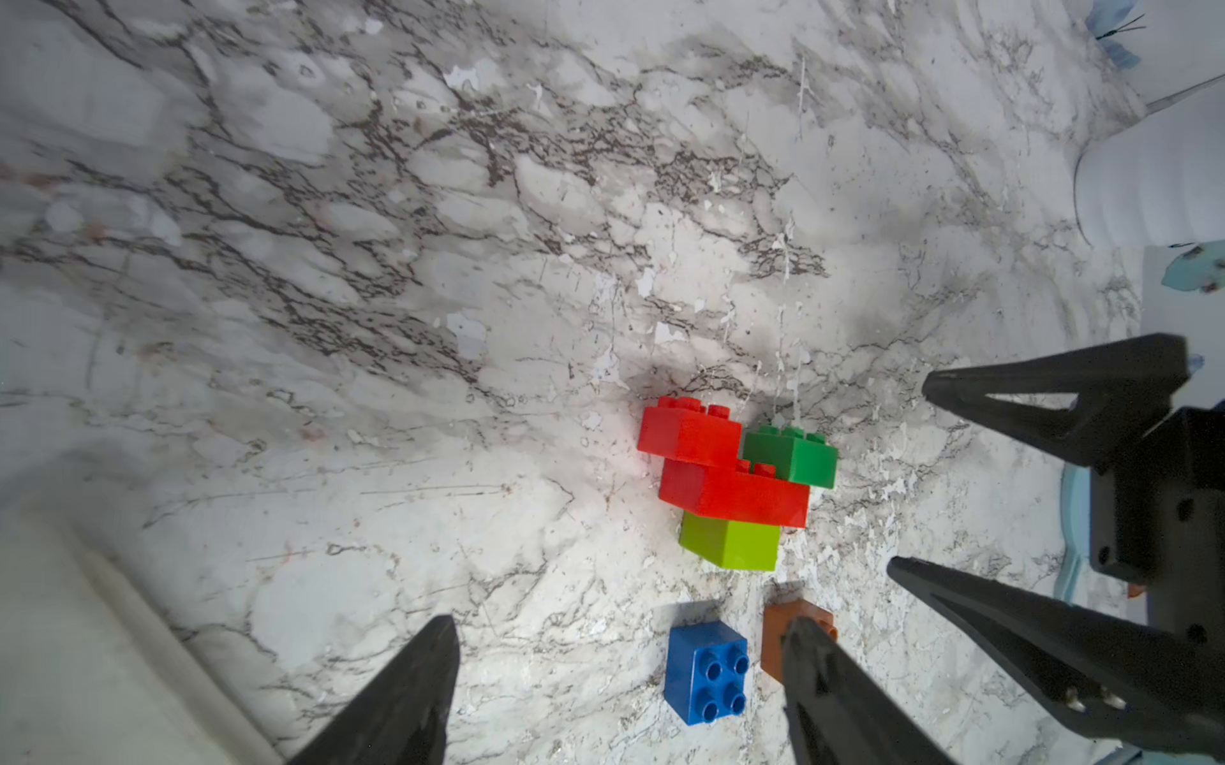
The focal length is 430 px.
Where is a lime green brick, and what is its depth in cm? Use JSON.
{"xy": [737, 546], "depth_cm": 18.2}
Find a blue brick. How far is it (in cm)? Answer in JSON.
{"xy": [708, 649], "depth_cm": 19.0}
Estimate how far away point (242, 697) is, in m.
0.133
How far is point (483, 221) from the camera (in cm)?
16.4
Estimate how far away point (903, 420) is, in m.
0.288
